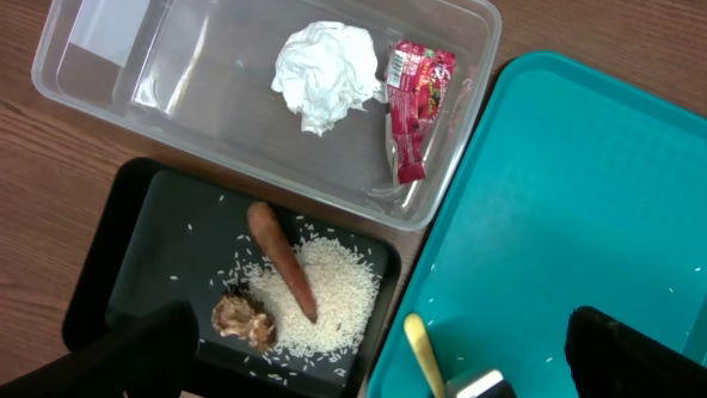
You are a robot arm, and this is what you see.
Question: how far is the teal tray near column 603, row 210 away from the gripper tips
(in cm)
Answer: 38

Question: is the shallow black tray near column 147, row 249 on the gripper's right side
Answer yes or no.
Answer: No.

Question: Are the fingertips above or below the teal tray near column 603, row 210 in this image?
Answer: Below.

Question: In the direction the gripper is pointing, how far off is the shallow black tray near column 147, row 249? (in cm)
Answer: 24

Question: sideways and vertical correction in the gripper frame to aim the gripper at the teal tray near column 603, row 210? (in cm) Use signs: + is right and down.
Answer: [23, 13]

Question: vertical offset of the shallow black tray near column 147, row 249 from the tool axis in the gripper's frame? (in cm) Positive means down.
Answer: 15

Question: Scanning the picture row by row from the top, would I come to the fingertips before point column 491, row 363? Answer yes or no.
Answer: Yes.

